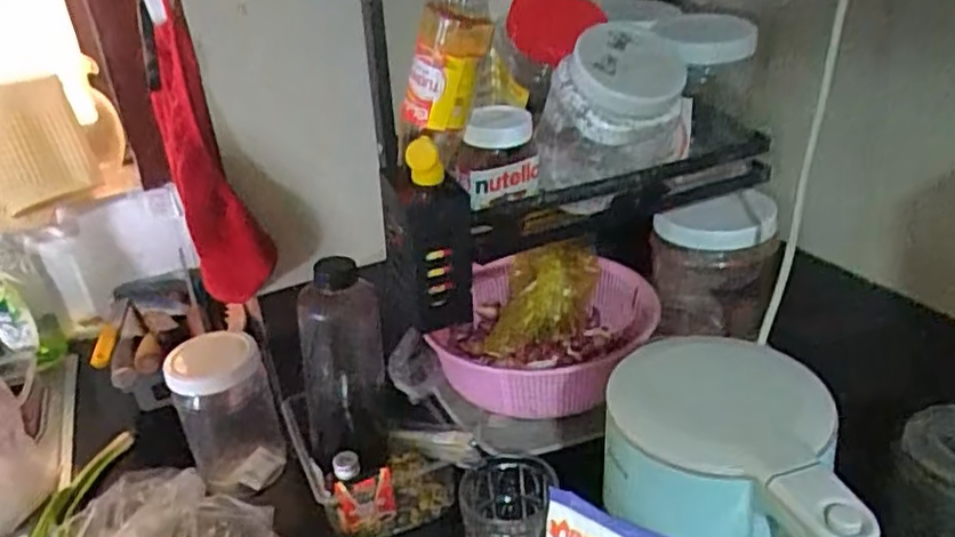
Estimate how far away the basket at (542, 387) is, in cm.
72.0
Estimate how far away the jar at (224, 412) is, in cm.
78.2
